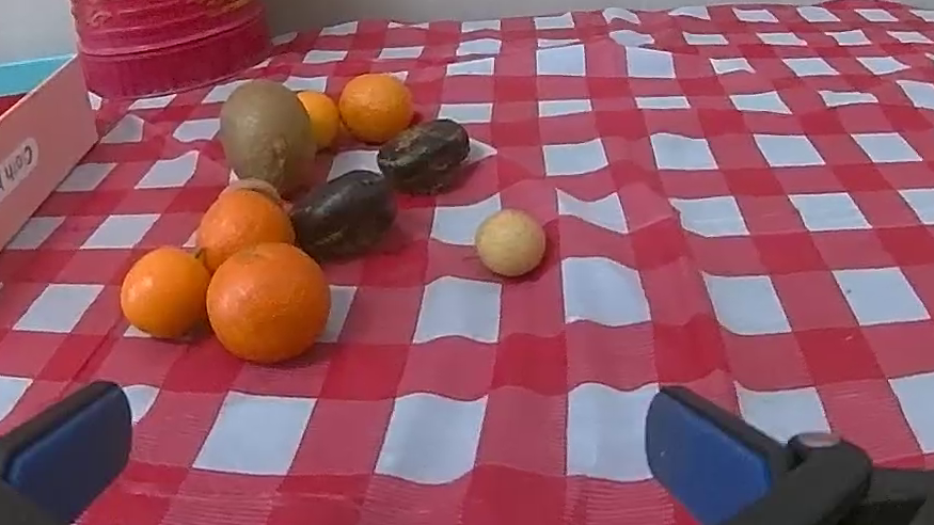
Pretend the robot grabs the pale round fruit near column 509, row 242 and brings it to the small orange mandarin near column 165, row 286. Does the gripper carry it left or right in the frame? left
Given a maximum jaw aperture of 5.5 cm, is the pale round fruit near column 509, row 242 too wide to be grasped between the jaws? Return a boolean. False
